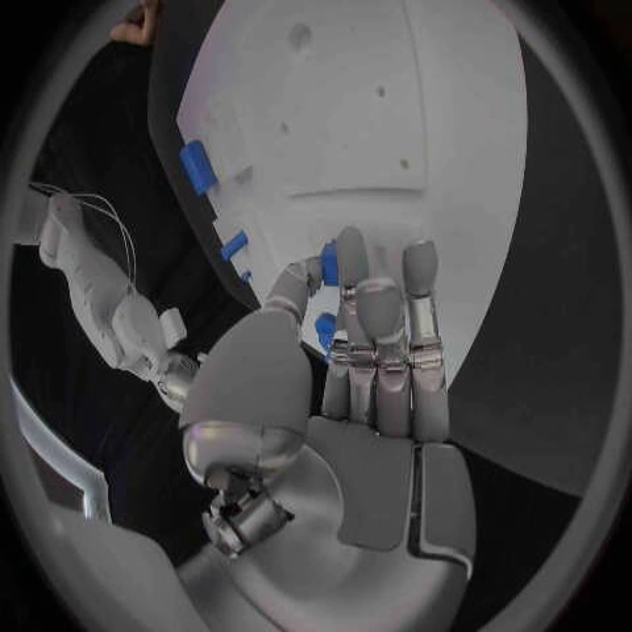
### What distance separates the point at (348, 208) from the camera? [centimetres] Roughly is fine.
11 cm

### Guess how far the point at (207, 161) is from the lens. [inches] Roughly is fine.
7 in

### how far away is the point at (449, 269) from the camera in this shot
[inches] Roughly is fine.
4 in

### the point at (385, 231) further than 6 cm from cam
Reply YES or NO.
YES

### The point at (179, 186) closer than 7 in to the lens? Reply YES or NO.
NO

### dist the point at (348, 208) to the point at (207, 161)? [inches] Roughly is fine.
8 in

